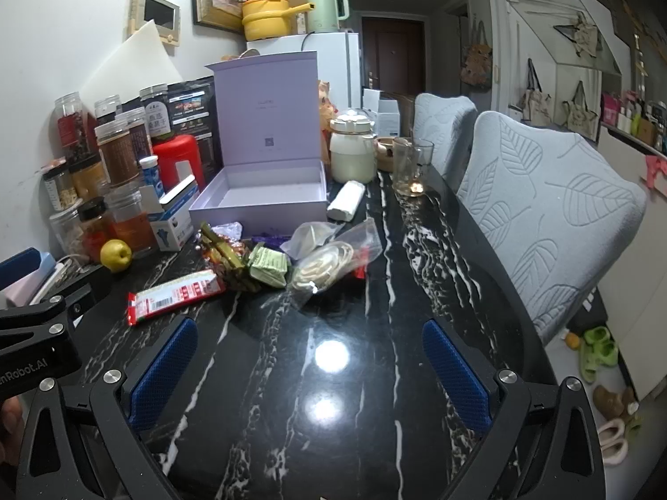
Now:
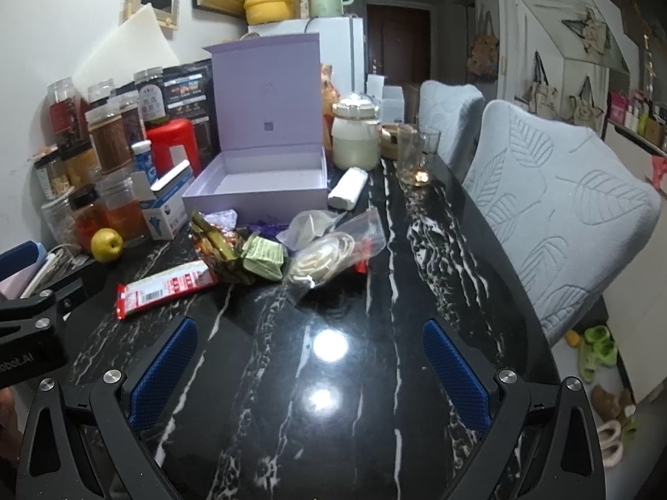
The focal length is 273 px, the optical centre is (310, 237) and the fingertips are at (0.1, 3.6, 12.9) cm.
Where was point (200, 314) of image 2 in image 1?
[208, 319]
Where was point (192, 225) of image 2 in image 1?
[200, 236]
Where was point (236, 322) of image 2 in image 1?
[242, 328]
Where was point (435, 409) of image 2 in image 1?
[433, 403]
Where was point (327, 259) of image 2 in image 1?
[328, 266]
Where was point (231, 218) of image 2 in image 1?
[236, 230]
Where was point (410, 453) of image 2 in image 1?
[411, 450]
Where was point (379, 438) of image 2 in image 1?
[381, 430]
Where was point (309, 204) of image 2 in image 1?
[309, 216]
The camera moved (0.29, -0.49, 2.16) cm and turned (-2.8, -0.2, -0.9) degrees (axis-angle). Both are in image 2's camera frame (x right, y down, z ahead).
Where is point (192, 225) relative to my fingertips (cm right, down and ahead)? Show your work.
In image 1: (200, 236)
Lens distortion: too large to triangulate
Depth: about 27.8 cm
Right of the camera: about -12.9 cm
Down from the camera: about -1.3 cm
From the fingertips = (right, down, depth) - fingertips = (-12.9, -1.3, 27.8) - (0.1, 3.6, 12.9) = (-13.0, -4.9, 14.9) cm
Would the fingertips close on that exact spot? no
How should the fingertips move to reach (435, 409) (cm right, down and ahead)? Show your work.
In image 1: (433, 403)
Lens distortion: too large to triangulate
Depth: about 17.4 cm
Right of the camera: about 10.3 cm
Down from the camera: about 14.2 cm
From the fingertips = (right, down, depth) - fingertips = (10.3, 14.2, 17.4) - (0.1, 3.6, 12.9) = (10.2, 10.6, 4.5) cm
Would the fingertips close on that exact spot? no
